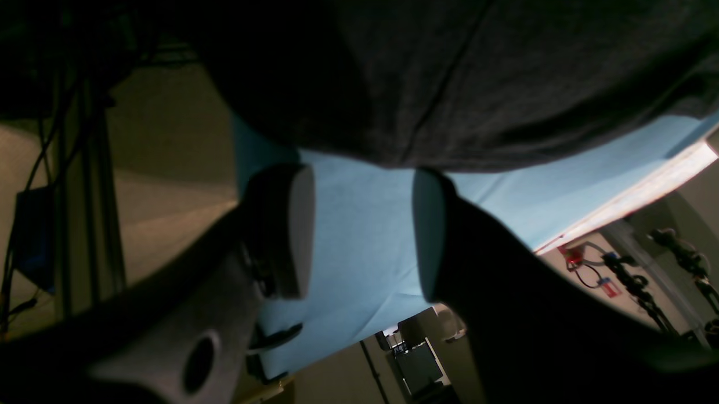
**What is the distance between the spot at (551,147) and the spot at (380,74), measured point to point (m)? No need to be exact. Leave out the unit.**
0.13

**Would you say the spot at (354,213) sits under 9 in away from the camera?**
Yes.

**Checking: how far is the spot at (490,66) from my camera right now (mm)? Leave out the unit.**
118

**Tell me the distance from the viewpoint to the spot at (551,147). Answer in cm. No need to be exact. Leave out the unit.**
18

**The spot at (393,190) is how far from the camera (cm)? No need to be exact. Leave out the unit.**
17

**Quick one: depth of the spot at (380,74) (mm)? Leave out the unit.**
102

